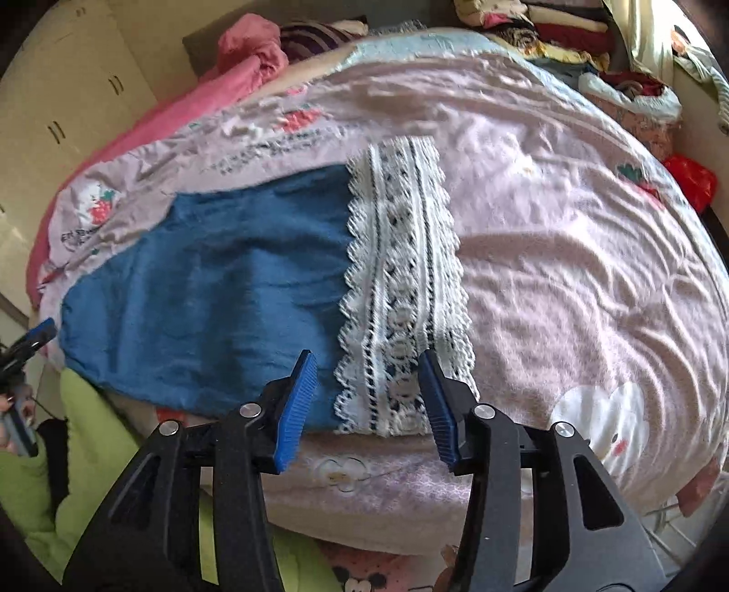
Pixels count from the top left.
What's the depth to the spot at x=413, y=496?
(A) 7.3 centimetres
(B) 18.6 centimetres
(C) 29.7 centimetres
(D) 11.7 centimetres
-> D
What's the depth to the spot at x=510, y=413?
(A) 19.0 centimetres
(B) 11.7 centimetres
(C) 30.7 centimetres
-> B
What's the depth to the spot at x=149, y=379?
(A) 18.6 centimetres
(B) 28.5 centimetres
-> A
What's the depth to the spot at x=315, y=318?
(A) 75.6 centimetres
(B) 17.0 centimetres
(C) 35.9 centimetres
-> B
What's the depth to the spot at x=544, y=362?
(A) 12.2 centimetres
(B) 8.1 centimetres
-> A
What's the depth to the spot at x=282, y=318?
(A) 8.7 centimetres
(B) 17.5 centimetres
-> B
Please report the distance between the lens and the spot at x=490, y=204.
(A) 18.2 centimetres
(B) 38.9 centimetres
-> A
